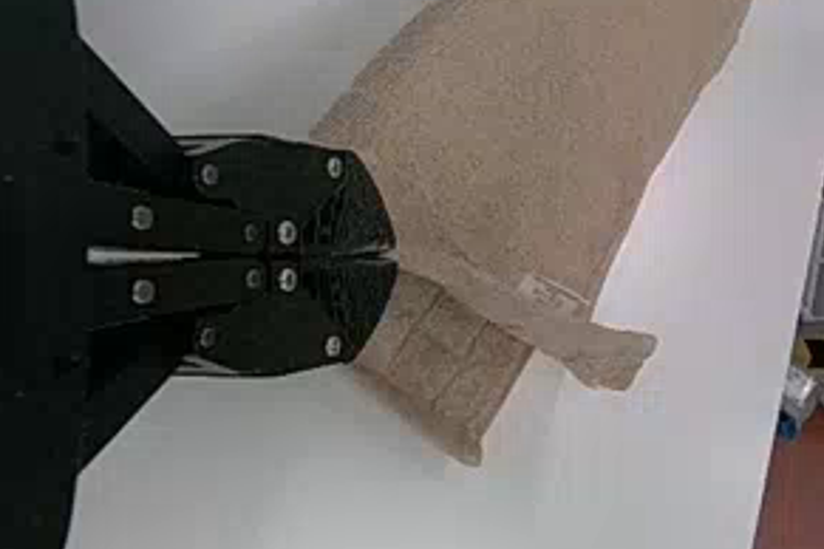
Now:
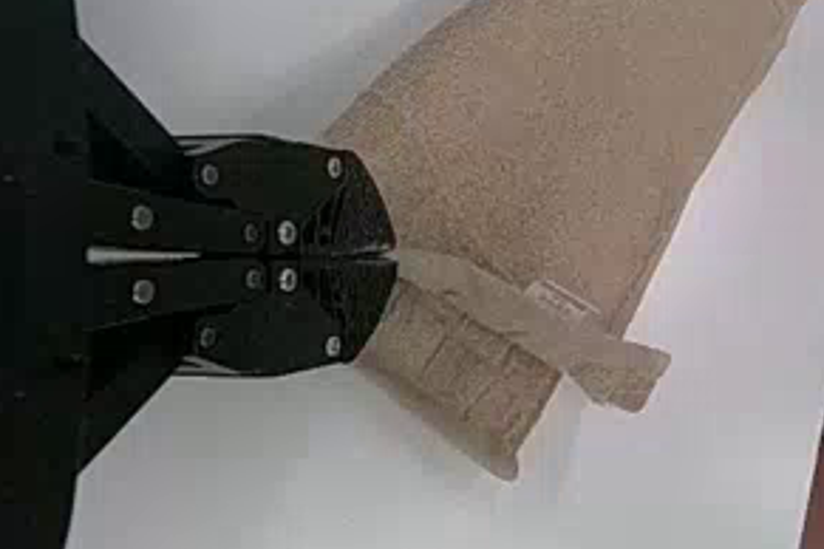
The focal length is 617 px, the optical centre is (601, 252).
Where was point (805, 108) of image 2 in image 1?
[757, 98]
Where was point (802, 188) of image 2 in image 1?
[755, 177]
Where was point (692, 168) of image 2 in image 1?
[638, 155]
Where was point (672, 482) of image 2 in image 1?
[621, 468]
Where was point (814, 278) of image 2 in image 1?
[768, 266]
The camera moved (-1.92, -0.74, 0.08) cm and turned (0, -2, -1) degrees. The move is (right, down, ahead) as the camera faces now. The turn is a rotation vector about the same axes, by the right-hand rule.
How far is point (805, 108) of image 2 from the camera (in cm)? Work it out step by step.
Match in image 1: (757, 98)
Lens distortion: small
Corrected for the turn = (757, 98) rotated by (0, 2, 1) degrees = (783, 99)
Disparity in x = 783 - 805 = -22 px
Pixels from centre = 783 - 601 = 182 px
Depth = (focal length * move right - pixels from centre * move ahead) / disparity = (617 * (-1.92) - 182 * 0.08) / (-22) = (-1184.64 - 14.56) / (-22) = -1199.2 / (-22) = 54.5 cm
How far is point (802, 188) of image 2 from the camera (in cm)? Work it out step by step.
Match in image 1: (755, 177)
Lens distortion: small
Corrected for the turn = (755, 177) rotated by (0, 2, 1) degrees = (779, 179)
Disparity in x = 779 - 802 = -23 px
Pixels from centre = 779 - 601 = 178 px
Depth = (focal length * move right - pixels from centre * move ahead) / disparity = (617 * (-1.92) - 178 * 0.08) / (-23) = (-1184.64 - 14.24) / (-23) = -1198.88 / (-23) = 52.1 cm
